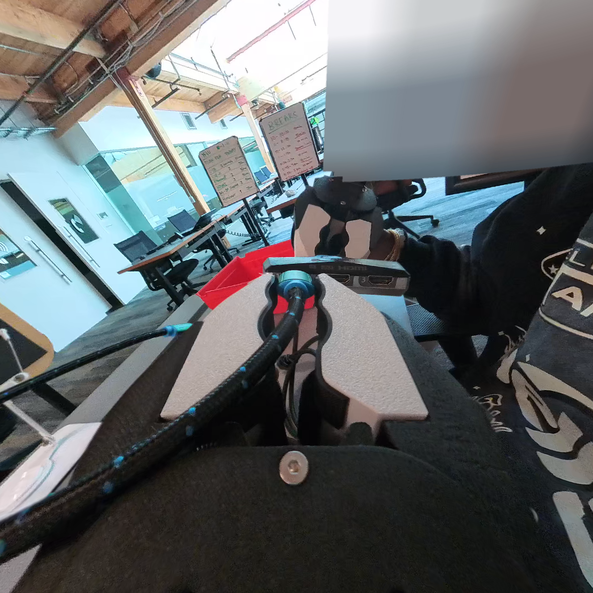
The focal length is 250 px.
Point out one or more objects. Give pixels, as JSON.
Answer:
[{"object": "red bin", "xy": [241, 282]}, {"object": "braided cable", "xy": [192, 417]}]

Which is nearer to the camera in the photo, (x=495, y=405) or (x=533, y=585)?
(x=533, y=585)

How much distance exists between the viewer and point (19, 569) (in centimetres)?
30.5

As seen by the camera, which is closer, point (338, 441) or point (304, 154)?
point (338, 441)

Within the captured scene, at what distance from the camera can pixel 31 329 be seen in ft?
1.495

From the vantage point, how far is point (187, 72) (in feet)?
15.657

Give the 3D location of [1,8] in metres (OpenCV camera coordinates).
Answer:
(-2.959, -2.890, 2.494)

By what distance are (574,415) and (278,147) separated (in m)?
1.542

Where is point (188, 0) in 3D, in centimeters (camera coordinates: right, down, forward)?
(-132.9, -364.2, 306.4)

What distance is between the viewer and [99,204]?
4846 mm

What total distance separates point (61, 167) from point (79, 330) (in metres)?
2.894

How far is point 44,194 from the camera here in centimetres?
398.7

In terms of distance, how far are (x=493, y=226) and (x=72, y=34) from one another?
5.229 meters

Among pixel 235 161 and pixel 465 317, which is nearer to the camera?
pixel 465 317

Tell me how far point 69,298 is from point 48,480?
16.093ft

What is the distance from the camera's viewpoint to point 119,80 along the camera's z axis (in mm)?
3709

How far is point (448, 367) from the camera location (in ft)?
1.544

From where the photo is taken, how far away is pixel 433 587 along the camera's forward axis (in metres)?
0.036
